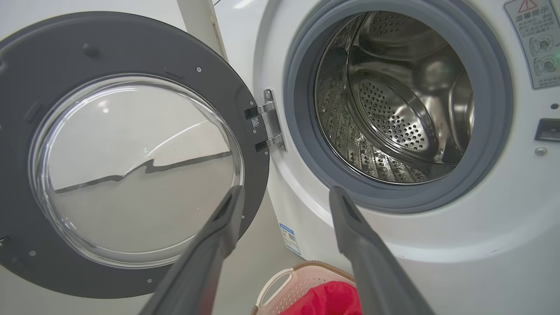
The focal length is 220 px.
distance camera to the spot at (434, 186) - 28.2 cm
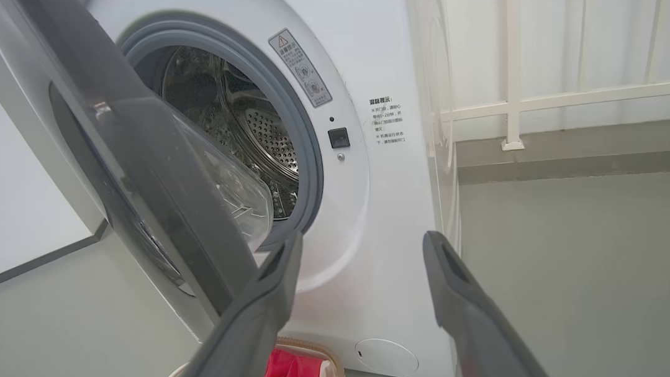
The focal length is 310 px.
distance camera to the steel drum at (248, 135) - 72.7 cm
